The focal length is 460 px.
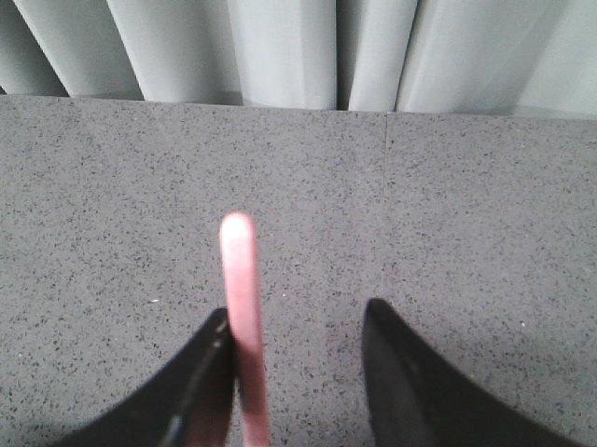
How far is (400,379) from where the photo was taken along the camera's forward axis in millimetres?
81

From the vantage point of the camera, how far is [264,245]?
0.340 m

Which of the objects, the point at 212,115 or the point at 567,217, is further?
the point at 212,115

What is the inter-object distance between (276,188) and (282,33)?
0.399ft

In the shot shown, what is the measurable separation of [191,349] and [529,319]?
0.270 metres

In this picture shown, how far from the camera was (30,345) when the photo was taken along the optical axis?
0.307 meters

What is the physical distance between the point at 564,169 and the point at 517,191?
4.5 centimetres

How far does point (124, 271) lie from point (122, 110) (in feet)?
0.573

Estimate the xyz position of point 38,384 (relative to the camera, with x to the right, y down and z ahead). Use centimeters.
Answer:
(-16.2, 10.8, 29.2)

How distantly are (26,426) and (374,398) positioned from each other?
0.868 feet

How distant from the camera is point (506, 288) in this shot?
30.9 cm

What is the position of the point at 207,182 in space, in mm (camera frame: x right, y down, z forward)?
(-72, -24, 377)

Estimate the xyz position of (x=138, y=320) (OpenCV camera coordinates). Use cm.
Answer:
(-10.6, 7.3, 31.2)

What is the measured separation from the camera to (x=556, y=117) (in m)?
0.424

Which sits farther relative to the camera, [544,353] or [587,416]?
[544,353]

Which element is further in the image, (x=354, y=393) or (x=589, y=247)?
(x=589, y=247)

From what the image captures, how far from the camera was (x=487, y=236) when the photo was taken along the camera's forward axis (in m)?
0.332

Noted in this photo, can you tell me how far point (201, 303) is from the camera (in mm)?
317

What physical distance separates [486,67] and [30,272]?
0.390 m

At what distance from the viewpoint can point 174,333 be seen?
1.001ft

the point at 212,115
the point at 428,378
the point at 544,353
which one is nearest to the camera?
the point at 428,378

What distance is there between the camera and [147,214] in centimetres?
36.3

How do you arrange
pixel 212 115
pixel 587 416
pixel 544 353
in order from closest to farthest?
pixel 587 416 → pixel 544 353 → pixel 212 115
